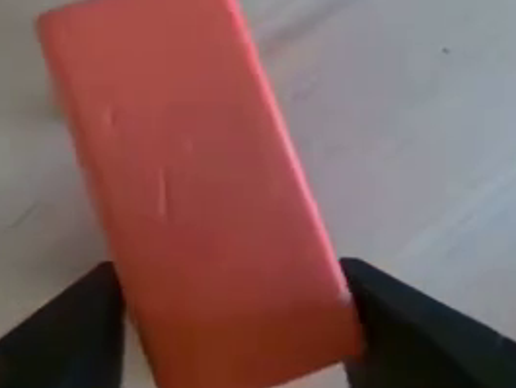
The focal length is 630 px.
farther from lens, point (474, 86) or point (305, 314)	Point (474, 86).
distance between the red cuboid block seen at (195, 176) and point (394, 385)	0.039 m.
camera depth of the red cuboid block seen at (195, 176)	0.091 m.
